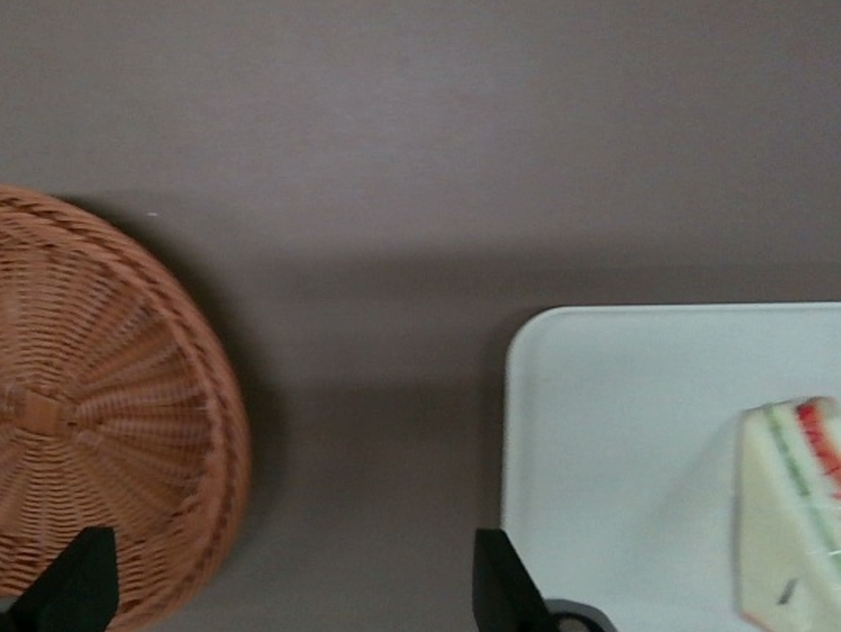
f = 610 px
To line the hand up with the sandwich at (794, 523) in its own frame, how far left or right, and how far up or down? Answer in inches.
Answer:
Shift 11 inches right and 3 inches down.
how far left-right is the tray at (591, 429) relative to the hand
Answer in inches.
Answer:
About 7 inches right.
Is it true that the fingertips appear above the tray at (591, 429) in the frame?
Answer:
No.
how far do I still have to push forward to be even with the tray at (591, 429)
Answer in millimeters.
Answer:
Roughly 206 millimeters ahead of the tips.
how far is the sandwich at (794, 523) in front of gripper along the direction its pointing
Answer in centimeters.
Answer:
Roughly 18 centimeters.
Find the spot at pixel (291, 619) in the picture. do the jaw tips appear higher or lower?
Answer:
The jaw tips are higher in the picture.
